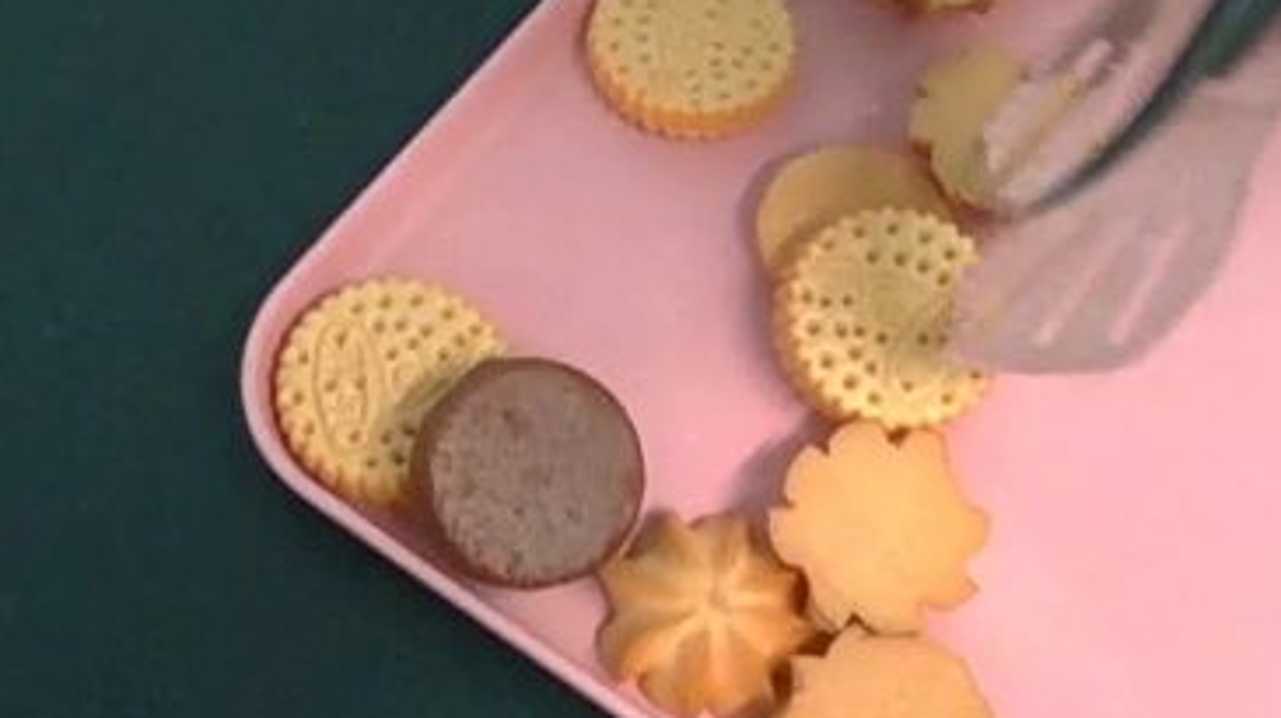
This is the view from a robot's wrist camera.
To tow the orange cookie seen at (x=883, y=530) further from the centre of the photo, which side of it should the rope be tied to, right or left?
right
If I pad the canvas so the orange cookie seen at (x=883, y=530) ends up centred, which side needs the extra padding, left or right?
right
